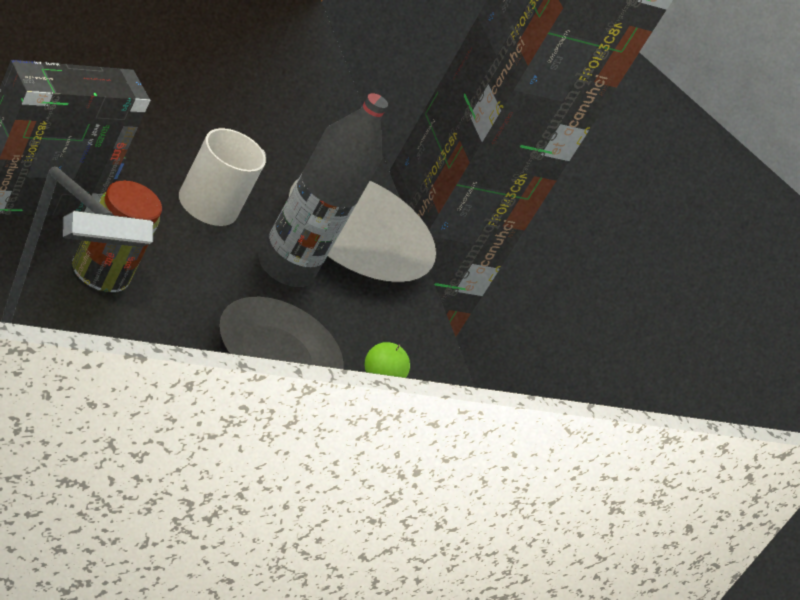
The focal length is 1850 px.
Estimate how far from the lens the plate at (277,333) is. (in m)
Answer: About 2.54 m
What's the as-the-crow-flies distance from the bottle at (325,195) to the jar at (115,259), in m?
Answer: About 0.31 m
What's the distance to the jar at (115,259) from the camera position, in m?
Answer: About 2.40 m
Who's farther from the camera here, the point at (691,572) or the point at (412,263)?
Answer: The point at (412,263)
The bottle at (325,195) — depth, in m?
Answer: About 2.54 m
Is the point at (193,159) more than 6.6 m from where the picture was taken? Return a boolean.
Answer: False
